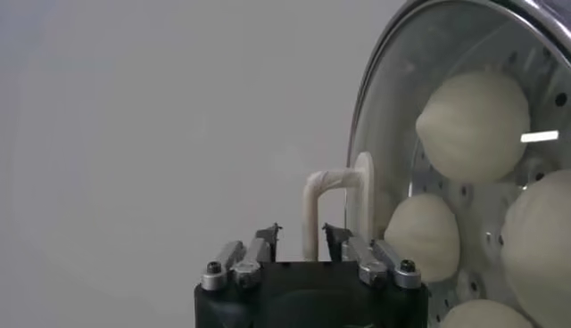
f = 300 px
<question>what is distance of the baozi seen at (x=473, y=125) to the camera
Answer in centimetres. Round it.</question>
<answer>19 cm</answer>
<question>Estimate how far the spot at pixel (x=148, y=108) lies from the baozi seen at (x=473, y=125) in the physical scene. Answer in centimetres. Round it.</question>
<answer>47 cm</answer>
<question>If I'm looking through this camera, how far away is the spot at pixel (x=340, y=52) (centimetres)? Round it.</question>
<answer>55 cm</answer>
